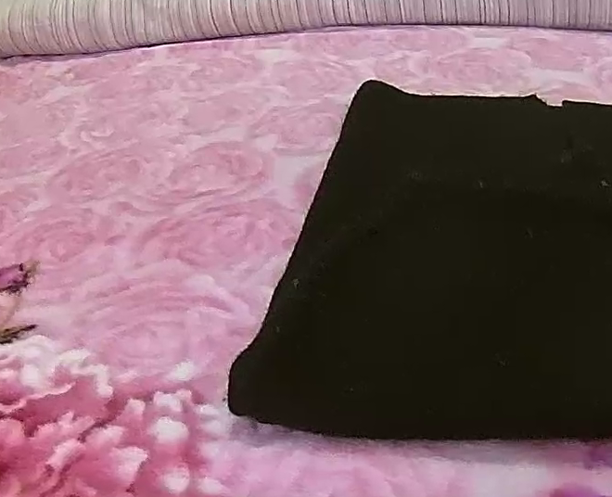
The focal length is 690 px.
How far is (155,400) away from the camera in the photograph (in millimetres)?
335

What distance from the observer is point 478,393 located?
296mm

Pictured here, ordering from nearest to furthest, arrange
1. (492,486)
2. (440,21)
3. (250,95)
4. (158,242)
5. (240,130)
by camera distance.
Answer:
(492,486)
(158,242)
(240,130)
(250,95)
(440,21)

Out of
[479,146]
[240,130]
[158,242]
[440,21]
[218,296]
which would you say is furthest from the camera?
[440,21]

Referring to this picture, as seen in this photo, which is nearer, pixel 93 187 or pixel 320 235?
pixel 320 235

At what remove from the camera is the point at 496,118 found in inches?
23.93

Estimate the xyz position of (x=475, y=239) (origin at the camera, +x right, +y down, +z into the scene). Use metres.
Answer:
(0.097, -0.006, 0.396)

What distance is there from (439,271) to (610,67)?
54.4 centimetres

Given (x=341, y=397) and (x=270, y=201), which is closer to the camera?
(x=341, y=397)

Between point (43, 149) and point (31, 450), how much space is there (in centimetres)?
46.0

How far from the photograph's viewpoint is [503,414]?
28.8 centimetres

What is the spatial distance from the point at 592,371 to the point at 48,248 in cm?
38.2

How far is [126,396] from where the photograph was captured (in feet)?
1.110

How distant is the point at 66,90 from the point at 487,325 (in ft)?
2.372

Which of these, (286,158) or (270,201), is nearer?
(270,201)

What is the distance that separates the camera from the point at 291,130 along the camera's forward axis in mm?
650

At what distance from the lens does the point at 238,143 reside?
63.7cm

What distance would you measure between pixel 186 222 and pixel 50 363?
16.8 centimetres

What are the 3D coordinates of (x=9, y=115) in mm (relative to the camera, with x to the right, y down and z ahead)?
(-377, -180, 825)

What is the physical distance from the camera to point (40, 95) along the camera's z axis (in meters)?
0.870

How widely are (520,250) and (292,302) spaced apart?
13.3 centimetres

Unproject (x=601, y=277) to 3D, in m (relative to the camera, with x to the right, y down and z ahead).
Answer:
(0.160, 0.013, 0.357)

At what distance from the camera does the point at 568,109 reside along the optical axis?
0.627m
